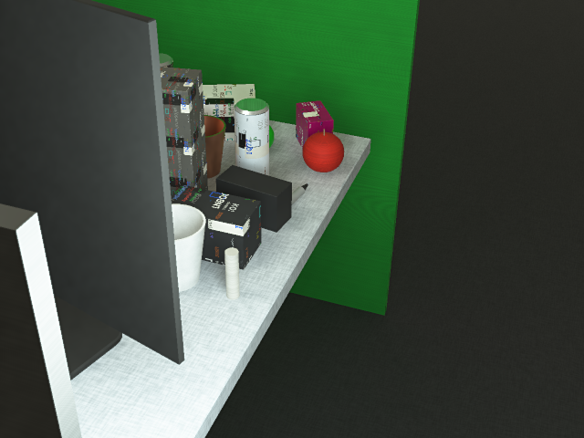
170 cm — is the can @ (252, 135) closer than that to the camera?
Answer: Yes.
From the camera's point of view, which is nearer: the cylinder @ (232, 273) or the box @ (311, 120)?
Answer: cylinder
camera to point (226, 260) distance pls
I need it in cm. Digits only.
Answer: 99
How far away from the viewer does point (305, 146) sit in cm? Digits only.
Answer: 127
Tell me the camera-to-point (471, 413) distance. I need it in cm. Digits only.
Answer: 167
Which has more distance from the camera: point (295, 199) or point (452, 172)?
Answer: point (452, 172)
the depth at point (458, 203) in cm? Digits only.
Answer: 234
